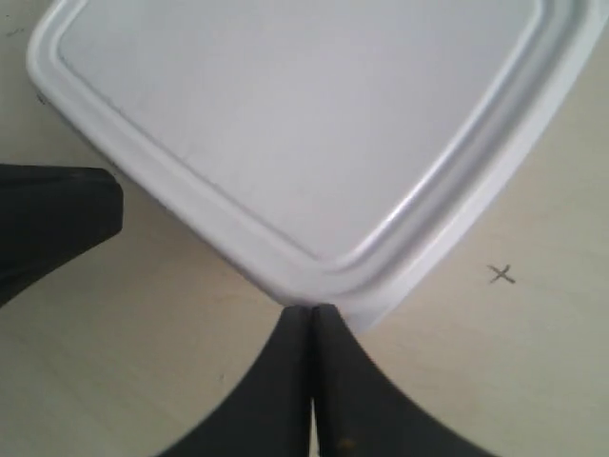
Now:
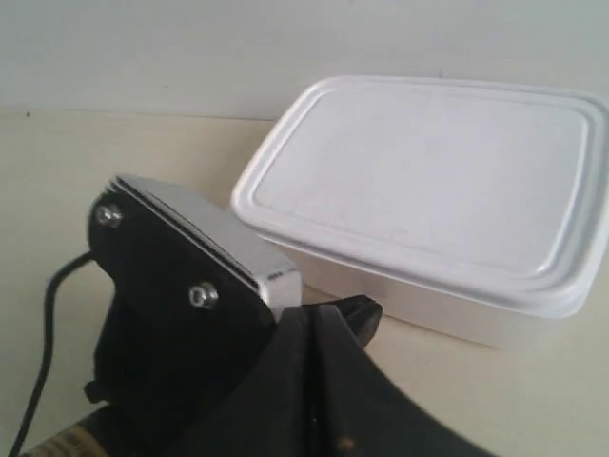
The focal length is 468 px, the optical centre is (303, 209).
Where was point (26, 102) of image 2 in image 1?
out of view
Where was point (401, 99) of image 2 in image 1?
out of view
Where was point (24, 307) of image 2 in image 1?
out of view
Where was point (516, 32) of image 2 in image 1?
out of view
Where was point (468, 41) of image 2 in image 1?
out of view
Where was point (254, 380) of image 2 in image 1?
on the gripper
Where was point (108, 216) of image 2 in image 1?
out of view
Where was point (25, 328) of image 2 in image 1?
out of view
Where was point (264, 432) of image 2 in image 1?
on the gripper
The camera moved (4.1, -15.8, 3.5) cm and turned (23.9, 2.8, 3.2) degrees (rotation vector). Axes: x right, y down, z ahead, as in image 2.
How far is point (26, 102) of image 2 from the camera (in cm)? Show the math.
Same point in image 1: out of view, so can't triangulate
Estimated depth ≈ 55.5 cm
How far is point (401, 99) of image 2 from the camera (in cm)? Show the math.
Same point in image 1: out of view, so can't triangulate
Estimated depth ≈ 30.0 cm
